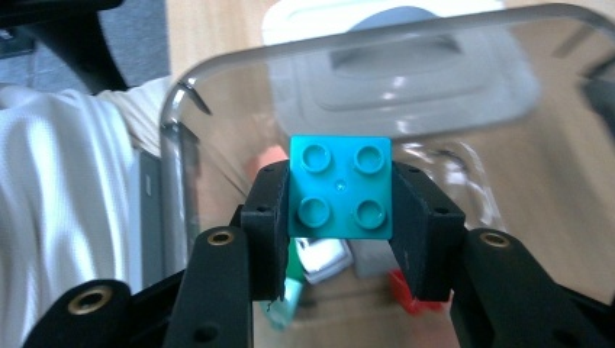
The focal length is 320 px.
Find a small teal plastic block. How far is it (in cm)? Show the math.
Position in the image: (340, 205)
Edge pixels: (340, 137), (340, 238)
Apparent span = 238 - 137 = 101 px
Actual span ≈ 3.4 cm
Distance from the camera = focal length · actual span / apparent span = 320 · 3.4 / 101 = 10.8 cm
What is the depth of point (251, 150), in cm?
26.9
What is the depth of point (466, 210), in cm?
26.0
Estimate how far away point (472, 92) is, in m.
0.287
